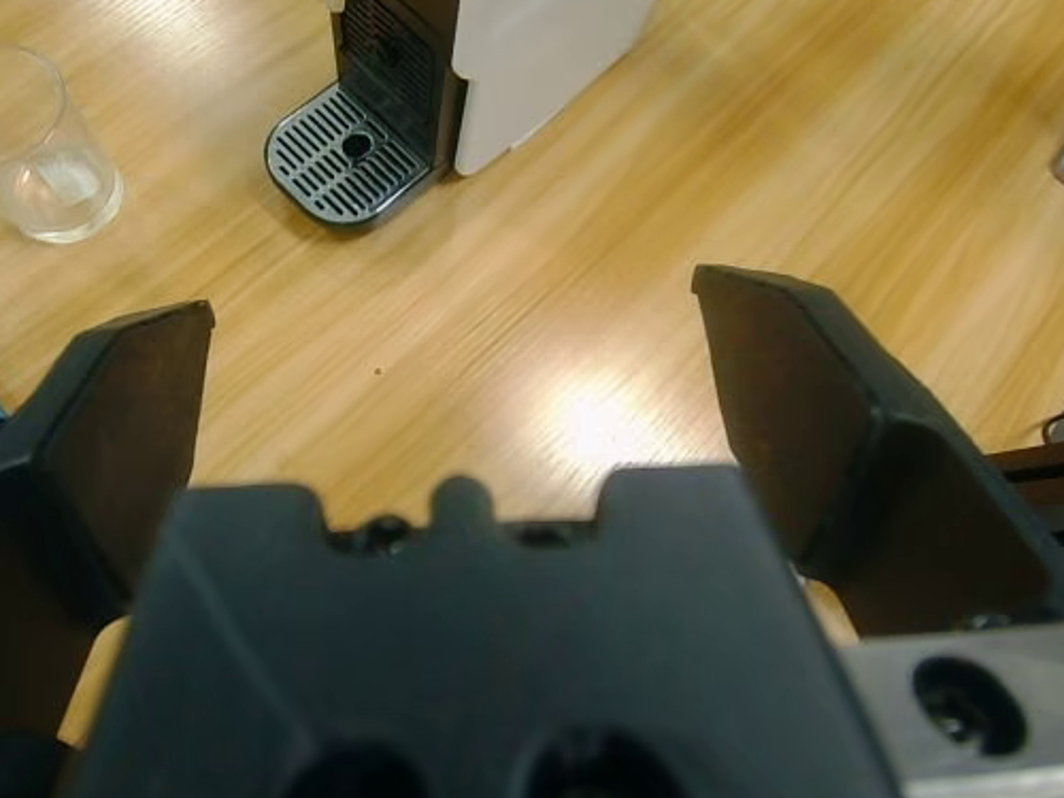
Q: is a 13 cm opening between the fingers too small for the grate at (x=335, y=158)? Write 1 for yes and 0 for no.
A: 0
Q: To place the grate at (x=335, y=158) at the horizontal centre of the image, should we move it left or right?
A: right
